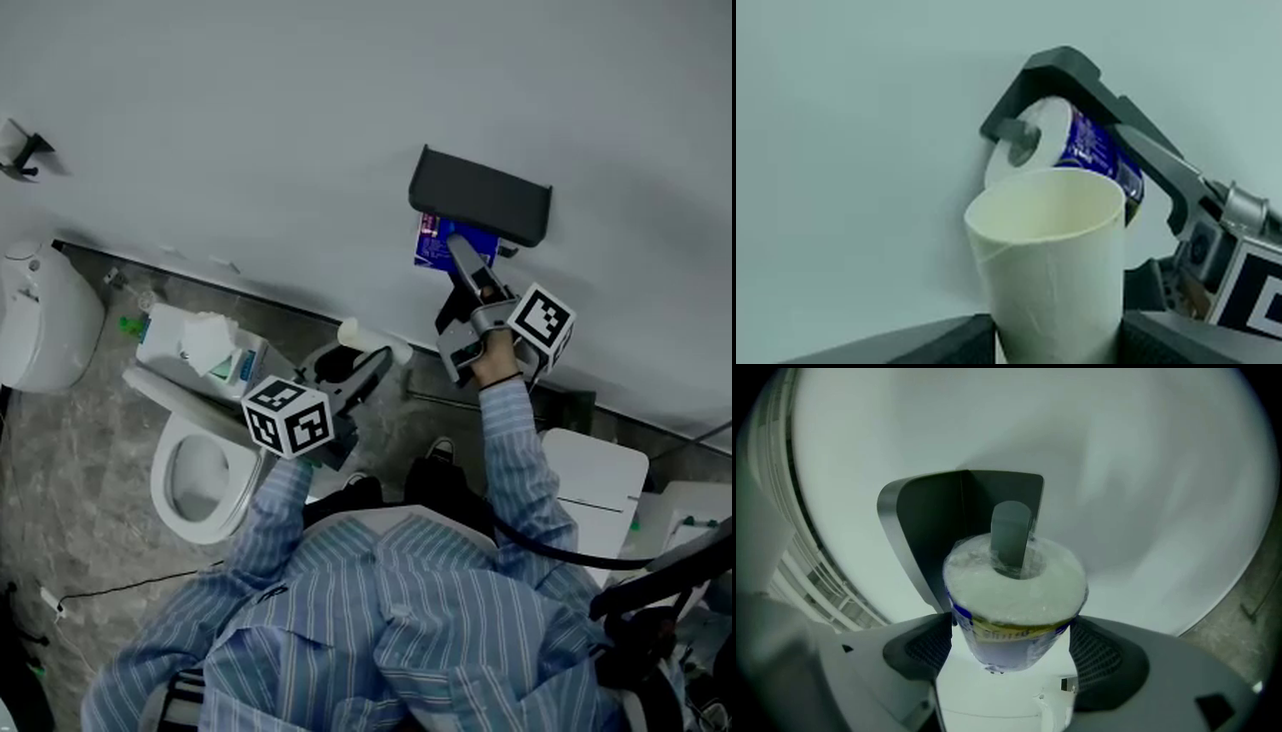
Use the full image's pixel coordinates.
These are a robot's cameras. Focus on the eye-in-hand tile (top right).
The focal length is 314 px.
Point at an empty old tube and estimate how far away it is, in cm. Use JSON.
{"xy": [1051, 256], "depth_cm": 6.8}
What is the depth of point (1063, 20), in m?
0.322
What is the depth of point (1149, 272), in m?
0.235
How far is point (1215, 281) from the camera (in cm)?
15.5
